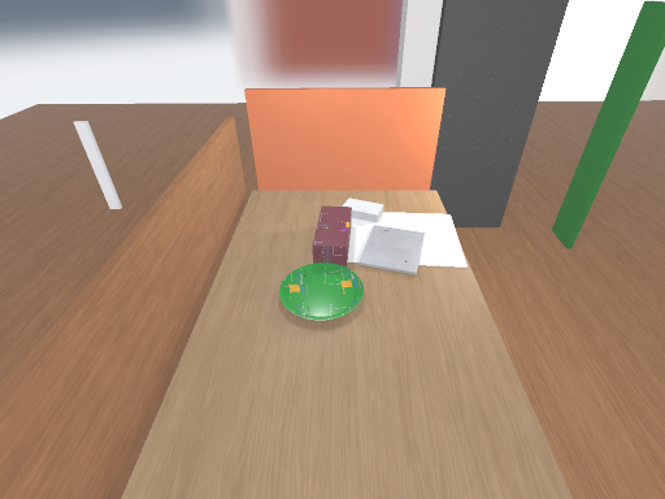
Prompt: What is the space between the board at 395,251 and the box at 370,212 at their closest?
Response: About 28 mm.

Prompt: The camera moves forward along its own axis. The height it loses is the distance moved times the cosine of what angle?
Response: About 54 degrees.

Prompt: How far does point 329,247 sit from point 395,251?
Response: About 201 mm.

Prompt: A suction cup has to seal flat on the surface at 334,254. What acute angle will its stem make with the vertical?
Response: About 90 degrees.

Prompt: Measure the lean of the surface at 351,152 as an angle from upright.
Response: About 0 degrees.

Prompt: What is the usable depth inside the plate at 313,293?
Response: About 13 mm.

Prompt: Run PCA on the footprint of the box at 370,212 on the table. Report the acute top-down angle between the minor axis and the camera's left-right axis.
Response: About 66 degrees.

